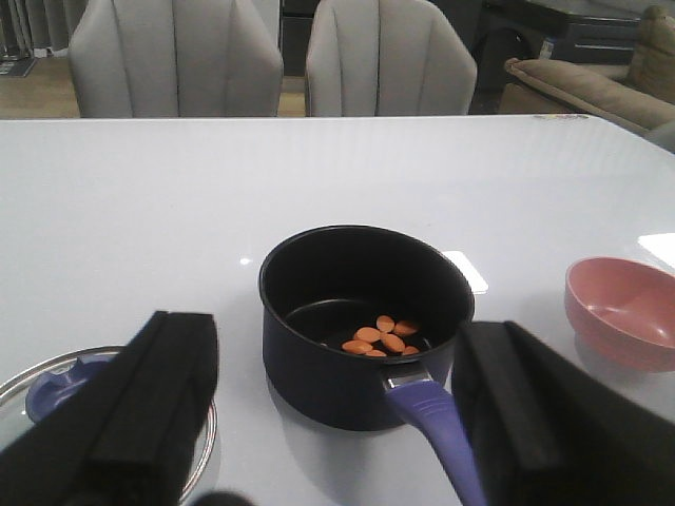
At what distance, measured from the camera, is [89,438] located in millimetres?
72

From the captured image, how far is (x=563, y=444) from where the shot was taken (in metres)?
0.079

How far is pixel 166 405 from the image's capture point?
0.267 ft

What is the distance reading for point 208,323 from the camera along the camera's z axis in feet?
0.337

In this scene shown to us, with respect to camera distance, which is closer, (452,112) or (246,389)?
(246,389)

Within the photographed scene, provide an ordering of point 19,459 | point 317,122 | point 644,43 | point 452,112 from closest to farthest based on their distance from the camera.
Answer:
point 19,459, point 317,122, point 452,112, point 644,43

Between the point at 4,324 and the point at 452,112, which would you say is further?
the point at 452,112

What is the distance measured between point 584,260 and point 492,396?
490mm

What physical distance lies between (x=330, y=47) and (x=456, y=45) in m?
0.337

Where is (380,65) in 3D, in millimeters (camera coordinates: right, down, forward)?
(114, -448, 1419)

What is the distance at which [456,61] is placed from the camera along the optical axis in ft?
4.505

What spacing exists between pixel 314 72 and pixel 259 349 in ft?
3.110

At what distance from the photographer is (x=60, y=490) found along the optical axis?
0.064 meters

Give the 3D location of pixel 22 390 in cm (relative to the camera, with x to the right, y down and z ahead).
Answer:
(-24.1, 12.3, 39.8)

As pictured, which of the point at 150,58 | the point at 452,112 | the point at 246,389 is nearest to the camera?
the point at 246,389

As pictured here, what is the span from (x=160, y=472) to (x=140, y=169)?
2.320ft

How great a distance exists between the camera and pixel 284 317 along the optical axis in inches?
18.74

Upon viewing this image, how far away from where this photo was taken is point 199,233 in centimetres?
60.2

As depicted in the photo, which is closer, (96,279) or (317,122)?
(96,279)

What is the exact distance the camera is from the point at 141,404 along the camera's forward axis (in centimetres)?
8.1

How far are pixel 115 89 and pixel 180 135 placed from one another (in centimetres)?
49.0

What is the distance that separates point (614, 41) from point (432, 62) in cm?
98.2

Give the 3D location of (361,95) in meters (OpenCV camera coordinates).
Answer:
(0.062, -0.367, 1.413)
